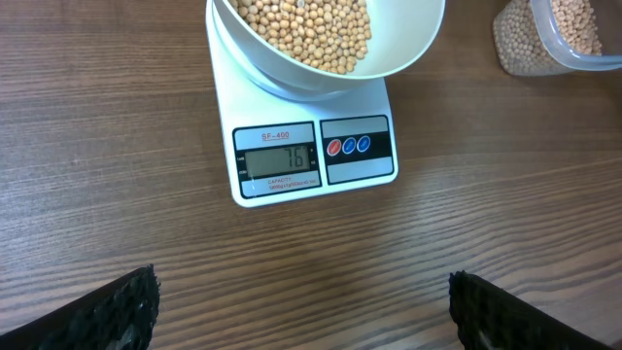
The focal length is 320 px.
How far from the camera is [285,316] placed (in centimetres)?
25.7

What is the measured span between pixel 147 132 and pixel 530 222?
40.4 centimetres

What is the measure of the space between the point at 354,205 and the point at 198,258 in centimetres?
13.9

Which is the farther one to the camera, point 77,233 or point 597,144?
point 597,144

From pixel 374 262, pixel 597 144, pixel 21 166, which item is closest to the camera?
pixel 21 166

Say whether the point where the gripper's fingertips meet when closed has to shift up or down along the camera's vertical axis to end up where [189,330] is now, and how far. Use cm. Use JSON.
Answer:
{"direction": "down", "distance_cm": 8.1}

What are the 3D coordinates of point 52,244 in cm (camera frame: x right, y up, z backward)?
(-17.7, -4.7, -21.3)

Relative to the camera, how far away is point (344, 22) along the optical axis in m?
0.248

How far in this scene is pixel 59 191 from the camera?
219mm

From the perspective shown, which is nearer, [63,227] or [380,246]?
[63,227]

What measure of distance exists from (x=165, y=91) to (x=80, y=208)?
0.348 feet

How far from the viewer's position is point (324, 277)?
272 millimetres

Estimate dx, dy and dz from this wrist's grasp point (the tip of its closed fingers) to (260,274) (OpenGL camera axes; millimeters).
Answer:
(-41, -46, -160)

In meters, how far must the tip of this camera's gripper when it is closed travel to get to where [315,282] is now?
0.182

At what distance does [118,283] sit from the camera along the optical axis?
0.079 metres

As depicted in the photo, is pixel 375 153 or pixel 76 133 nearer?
pixel 76 133

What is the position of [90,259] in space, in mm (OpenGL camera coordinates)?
(-156, -58, -219)

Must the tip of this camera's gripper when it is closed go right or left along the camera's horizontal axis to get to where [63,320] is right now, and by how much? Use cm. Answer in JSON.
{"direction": "left", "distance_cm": 4.9}

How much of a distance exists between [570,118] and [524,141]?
3.76 inches

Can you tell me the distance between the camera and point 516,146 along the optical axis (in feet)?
1.206

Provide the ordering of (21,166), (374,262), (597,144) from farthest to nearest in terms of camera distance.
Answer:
(597,144), (374,262), (21,166)

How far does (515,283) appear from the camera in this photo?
1.114 ft

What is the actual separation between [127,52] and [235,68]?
0.087 meters

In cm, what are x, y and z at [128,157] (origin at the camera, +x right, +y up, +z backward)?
(-13.8, 1.4, -23.6)

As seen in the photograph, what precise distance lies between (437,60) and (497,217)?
18.4cm

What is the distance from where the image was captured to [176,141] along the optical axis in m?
0.248

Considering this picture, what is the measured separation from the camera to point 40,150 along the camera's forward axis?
21.8cm
